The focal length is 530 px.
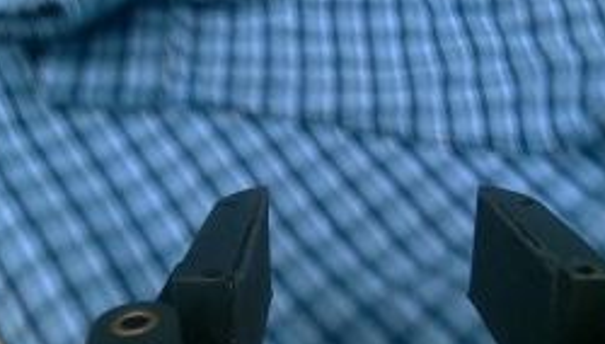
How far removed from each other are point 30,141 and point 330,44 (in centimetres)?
8.8

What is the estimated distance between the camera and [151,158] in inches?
5.61

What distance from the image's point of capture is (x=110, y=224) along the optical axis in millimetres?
136

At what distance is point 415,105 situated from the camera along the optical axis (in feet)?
0.501

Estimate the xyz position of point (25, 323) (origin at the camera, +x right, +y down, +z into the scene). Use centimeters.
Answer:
(-6.6, 3.6, 12.7)

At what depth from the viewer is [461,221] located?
142 mm

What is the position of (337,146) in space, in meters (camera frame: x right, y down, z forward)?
(0.010, -0.007, 0.148)

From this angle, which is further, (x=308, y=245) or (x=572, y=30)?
(x=572, y=30)

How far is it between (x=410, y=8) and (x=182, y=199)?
0.305ft

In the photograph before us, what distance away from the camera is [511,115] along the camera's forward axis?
0.502 ft

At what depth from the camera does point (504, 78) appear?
0.514ft

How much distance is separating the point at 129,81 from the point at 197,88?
0.060 feet

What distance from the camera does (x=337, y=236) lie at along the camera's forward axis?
0.138 m

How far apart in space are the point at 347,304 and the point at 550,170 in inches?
2.84

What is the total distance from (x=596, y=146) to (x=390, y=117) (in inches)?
2.45

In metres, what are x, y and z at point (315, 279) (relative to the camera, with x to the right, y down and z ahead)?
(0.004, 0.027, 0.133)

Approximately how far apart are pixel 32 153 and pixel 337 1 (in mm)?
98

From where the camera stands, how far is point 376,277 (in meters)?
0.134

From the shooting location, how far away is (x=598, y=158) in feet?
0.493
